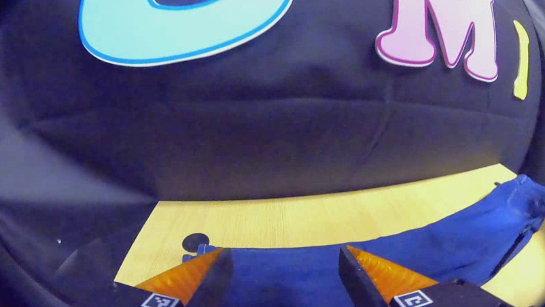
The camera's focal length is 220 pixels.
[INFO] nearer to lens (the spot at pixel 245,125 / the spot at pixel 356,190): The spot at pixel 245,125.
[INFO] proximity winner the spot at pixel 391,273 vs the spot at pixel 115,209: The spot at pixel 391,273.
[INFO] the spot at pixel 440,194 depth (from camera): 423 mm.
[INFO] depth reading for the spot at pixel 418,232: 323 mm.
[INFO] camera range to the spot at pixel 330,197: 456 mm.
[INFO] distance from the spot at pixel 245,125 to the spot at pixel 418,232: 386 mm.
